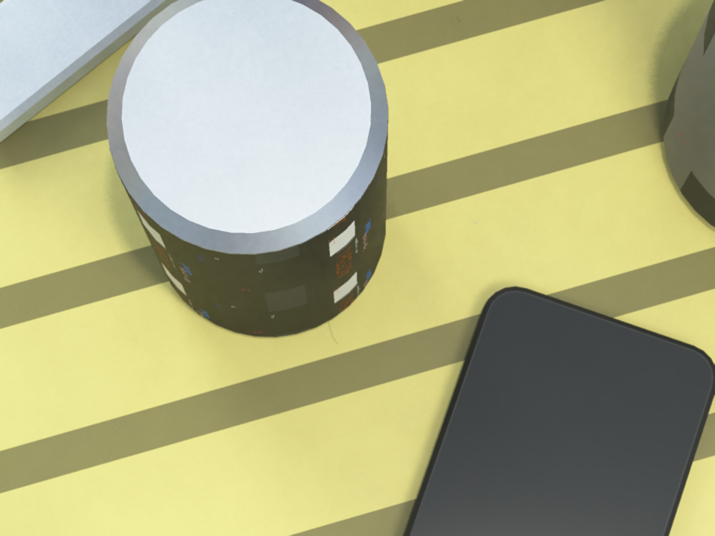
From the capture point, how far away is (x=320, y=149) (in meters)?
0.513

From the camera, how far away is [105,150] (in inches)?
25.18

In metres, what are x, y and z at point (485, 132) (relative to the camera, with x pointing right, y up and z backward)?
(0.037, 0.039, -0.640)

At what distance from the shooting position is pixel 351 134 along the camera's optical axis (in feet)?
1.686

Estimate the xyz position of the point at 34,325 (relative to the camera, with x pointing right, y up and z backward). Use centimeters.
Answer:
(-9.2, -1.6, -62.9)

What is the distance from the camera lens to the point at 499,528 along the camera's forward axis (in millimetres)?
609

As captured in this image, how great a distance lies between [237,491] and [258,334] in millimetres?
44

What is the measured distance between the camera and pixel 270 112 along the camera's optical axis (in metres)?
0.515

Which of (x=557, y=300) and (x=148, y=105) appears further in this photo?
(x=557, y=300)

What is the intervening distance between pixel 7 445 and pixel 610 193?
186 millimetres

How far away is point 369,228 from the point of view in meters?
0.561

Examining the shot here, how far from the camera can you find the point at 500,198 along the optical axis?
63.6 centimetres

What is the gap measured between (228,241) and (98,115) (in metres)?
0.143

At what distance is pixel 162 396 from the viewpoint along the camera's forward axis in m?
0.625

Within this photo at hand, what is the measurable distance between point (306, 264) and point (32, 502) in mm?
131

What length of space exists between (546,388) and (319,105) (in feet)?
0.453

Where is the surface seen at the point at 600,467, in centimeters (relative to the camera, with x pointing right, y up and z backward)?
(6.7, -5.5, -61.2)

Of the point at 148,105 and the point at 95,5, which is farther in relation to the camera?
the point at 95,5

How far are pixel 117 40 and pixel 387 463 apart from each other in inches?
5.66

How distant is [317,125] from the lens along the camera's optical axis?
514 millimetres
